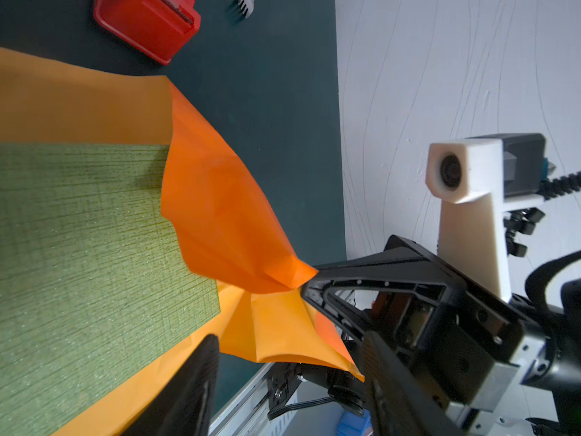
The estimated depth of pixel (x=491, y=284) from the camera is 133 mm.
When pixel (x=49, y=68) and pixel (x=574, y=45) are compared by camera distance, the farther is pixel (x=574, y=45).
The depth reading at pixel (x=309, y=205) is 476 mm.
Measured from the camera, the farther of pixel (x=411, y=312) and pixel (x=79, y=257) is pixel (x=411, y=312).
